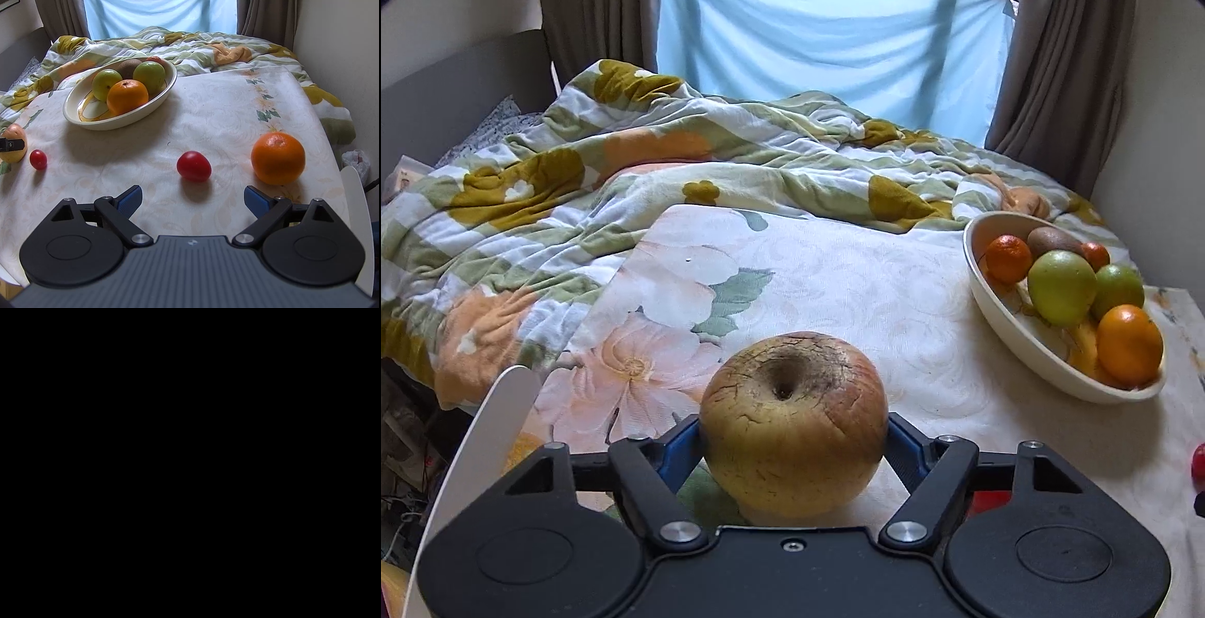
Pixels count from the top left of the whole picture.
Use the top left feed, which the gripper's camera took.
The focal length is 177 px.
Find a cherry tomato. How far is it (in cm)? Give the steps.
Pixel: (193, 166)
Opposite edges: (181, 155), (207, 180)
Span in pixels = √((207 − 181)² + (180 − 155)²) = 36 px
Physical span ≈ 3.5 cm
Distance = focal length × physical span ÷ span in pixels = 177 × 3.5 ÷ 36 = 17.2 cm
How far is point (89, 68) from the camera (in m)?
0.754
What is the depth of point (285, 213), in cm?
7.2
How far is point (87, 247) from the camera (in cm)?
4.5
